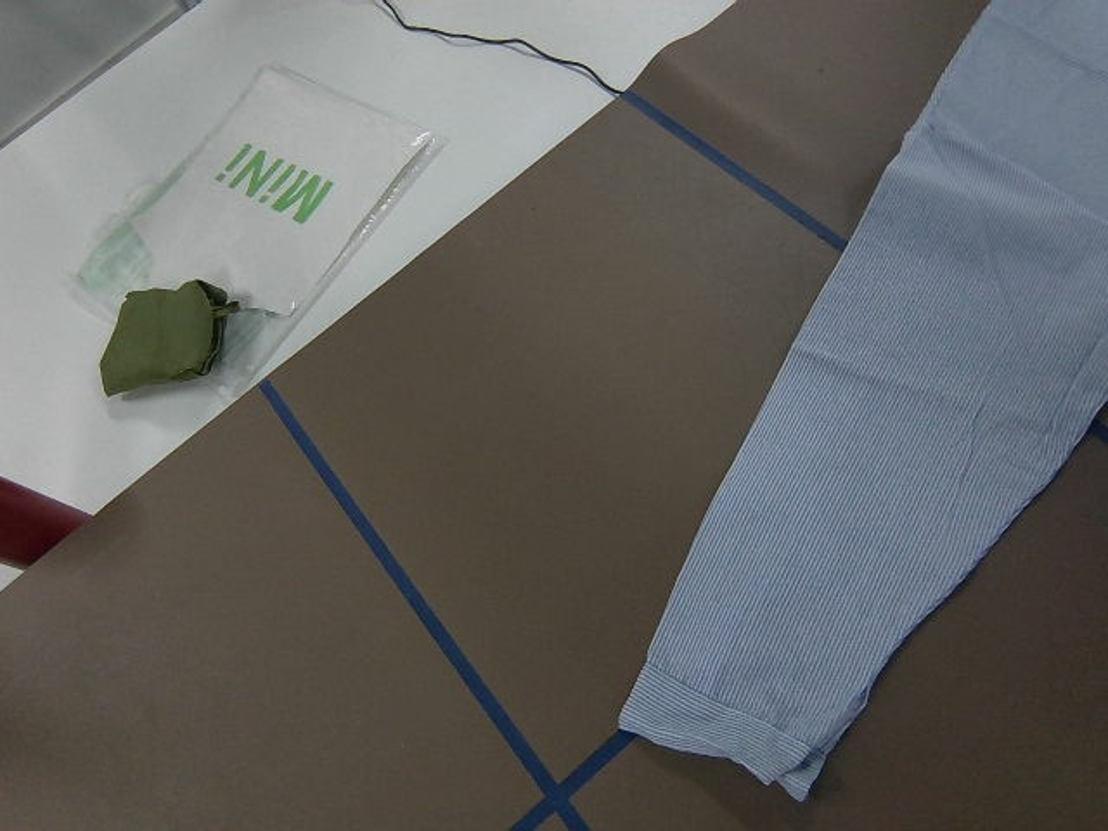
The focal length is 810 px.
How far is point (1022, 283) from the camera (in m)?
0.550
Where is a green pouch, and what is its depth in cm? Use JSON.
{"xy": [167, 338], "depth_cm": 79.4}
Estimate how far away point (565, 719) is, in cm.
50.0
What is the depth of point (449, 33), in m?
0.950
